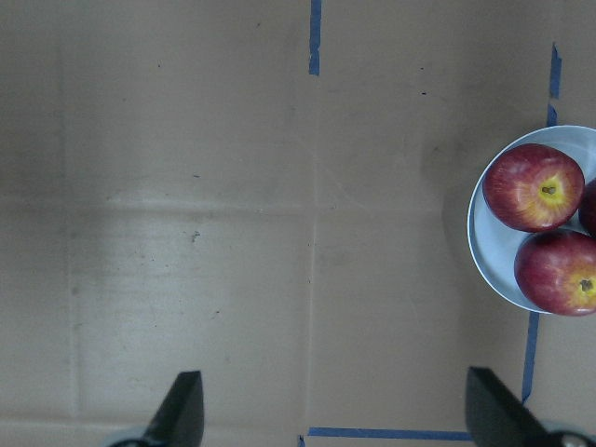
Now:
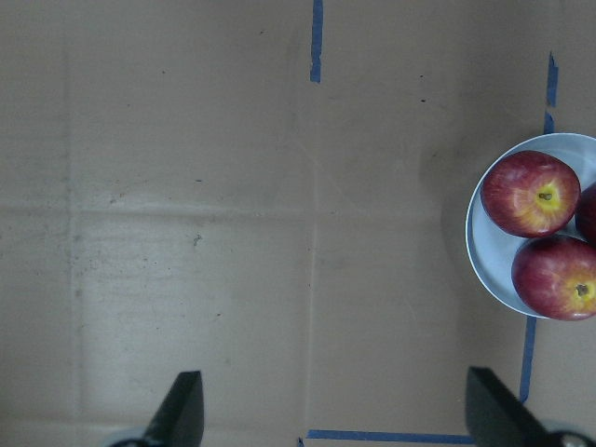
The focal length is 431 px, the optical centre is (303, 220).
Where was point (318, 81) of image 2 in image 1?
[316, 74]
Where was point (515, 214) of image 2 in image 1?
[518, 208]
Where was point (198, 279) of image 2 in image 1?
[197, 276]
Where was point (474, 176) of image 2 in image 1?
[476, 170]
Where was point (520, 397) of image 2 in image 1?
[521, 395]
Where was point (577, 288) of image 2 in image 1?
[581, 283]
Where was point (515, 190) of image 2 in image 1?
[518, 184]
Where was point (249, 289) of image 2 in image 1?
[248, 286]
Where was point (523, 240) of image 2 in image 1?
[526, 235]
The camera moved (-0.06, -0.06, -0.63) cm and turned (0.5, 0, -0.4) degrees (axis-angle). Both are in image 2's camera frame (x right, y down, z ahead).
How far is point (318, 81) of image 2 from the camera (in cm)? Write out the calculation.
In image 1: (316, 74)
Lens distortion: small
Corrected for the turn = (316, 74) rotated by (-0.5, 0, 0.4) degrees = (317, 78)
Parallax in y = 78 − 81 = -3 px, too small to triangulate
Estimated depth ≈ 42.6 cm
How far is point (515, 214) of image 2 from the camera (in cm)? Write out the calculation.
In image 1: (518, 208)
Lens distortion: small
Corrected for the turn = (518, 208) rotated by (-0.5, 0, 0.4) degrees = (518, 213)
Parallax in x = 518 − 515 = 3 px, too small to triangulate
Estimated depth ≈ 37.2 cm
